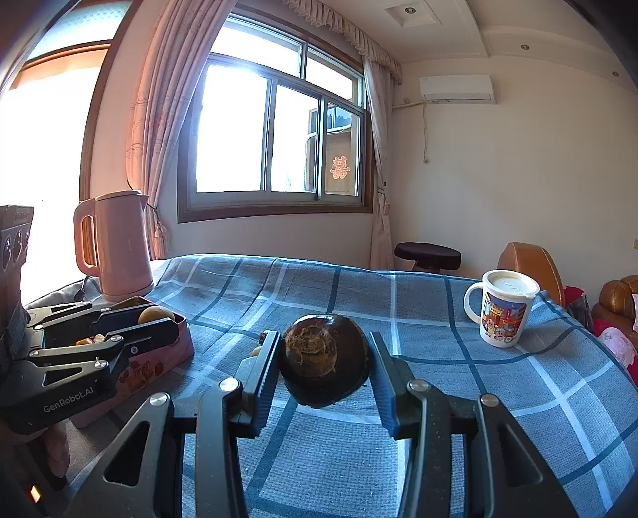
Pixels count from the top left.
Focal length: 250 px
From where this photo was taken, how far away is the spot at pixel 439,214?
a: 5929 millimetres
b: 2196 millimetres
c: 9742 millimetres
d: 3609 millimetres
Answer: b: 2196 millimetres
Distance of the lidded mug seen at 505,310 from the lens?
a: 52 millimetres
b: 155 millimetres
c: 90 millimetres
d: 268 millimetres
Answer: d: 268 millimetres
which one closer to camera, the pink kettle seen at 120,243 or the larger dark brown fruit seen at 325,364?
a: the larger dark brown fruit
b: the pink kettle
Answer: a: the larger dark brown fruit
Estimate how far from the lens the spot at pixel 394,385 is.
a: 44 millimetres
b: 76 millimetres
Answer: b: 76 millimetres
